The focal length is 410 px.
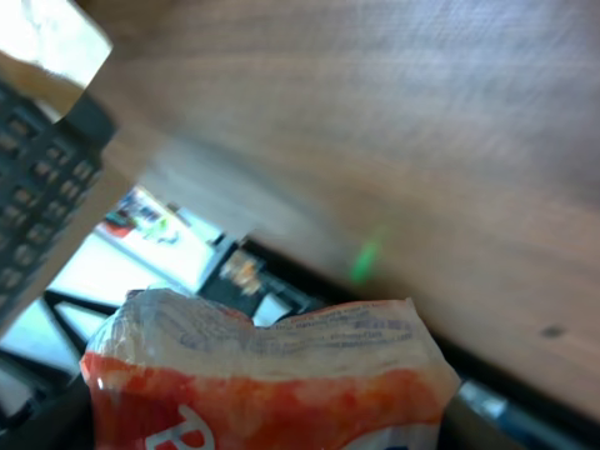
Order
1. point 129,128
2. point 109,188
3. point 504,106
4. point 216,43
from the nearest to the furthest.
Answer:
point 504,106 < point 216,43 < point 129,128 < point 109,188

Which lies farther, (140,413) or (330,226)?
(330,226)

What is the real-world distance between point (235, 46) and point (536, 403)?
28.6 centimetres

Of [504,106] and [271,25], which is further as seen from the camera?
[271,25]

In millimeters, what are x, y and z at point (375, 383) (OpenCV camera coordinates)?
(12, 25, 66)

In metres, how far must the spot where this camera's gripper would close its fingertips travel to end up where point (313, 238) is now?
0.198

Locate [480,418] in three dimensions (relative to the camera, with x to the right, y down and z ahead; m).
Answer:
(0.029, 0.031, 0.067)

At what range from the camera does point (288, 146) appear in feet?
0.587

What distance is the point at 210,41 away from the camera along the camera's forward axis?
0.139 meters

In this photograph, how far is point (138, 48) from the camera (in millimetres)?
181

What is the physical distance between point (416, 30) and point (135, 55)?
0.501 ft

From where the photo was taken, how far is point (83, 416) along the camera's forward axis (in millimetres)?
63

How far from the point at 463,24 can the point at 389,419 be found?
2.86 inches

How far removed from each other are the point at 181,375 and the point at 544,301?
0.486ft

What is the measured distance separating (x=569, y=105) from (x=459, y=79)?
2.1 centimetres

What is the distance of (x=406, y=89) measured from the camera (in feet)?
0.341

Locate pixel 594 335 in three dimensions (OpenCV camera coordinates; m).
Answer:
(0.109, 0.041, 0.161)

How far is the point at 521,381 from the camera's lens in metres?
0.287

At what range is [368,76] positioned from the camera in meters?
0.108

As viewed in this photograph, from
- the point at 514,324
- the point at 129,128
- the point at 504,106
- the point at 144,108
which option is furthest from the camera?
the point at 129,128

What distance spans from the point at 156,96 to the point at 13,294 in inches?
9.36

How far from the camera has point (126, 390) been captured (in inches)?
2.52

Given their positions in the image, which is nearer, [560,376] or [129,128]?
[560,376]

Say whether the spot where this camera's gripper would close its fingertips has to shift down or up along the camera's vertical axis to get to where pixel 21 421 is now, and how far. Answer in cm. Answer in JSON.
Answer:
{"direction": "down", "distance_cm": 8.5}

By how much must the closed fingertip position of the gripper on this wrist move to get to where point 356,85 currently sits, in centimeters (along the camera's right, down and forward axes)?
(2.5, -7.3, 2.0)

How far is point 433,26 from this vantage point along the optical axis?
8.4 centimetres

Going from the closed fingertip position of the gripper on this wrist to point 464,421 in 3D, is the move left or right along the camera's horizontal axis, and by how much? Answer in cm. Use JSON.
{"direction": "right", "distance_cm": 3.5}
